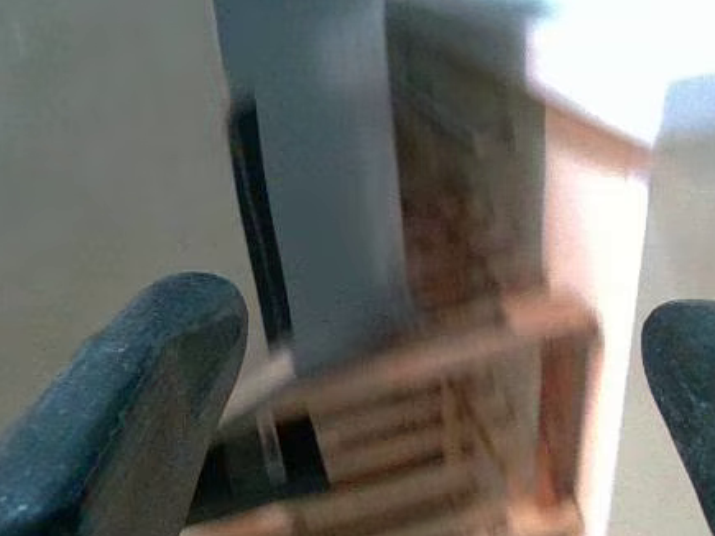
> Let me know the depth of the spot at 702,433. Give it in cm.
8.5 centimeters
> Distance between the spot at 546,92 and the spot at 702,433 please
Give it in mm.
349 millimeters
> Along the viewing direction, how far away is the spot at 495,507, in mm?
530 millimeters
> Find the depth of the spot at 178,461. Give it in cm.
8.1 centimeters
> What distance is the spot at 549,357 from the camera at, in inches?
17.3 inches
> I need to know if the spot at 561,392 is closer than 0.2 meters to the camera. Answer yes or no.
no
